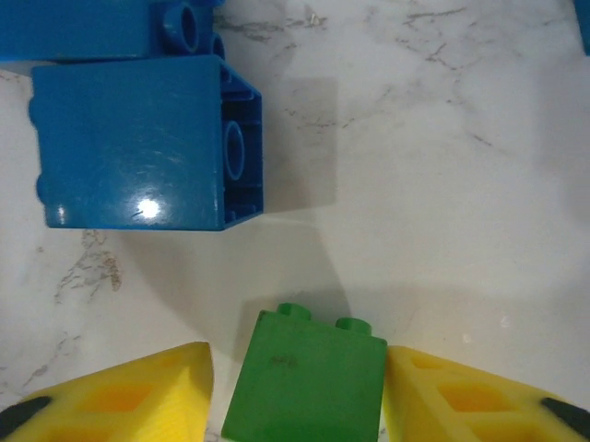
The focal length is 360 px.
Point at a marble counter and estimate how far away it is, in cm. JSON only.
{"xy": [442, 185], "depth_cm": 9.0}
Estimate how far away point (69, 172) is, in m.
0.07
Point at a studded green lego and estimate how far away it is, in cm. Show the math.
Pixel: (309, 396)
Endpoints: (240, 370), (383, 384)
Size in the image = √((383 - 240)² + (384 - 370)²) = 144 px
Real size ≈ 3.3 cm
Depth = focal length × real size / size in the image = 360 × 3.3 / 144 = 8.2 cm
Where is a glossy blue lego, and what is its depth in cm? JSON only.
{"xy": [137, 138], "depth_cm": 6.7}
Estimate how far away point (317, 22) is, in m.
0.09
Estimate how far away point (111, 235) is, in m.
0.11
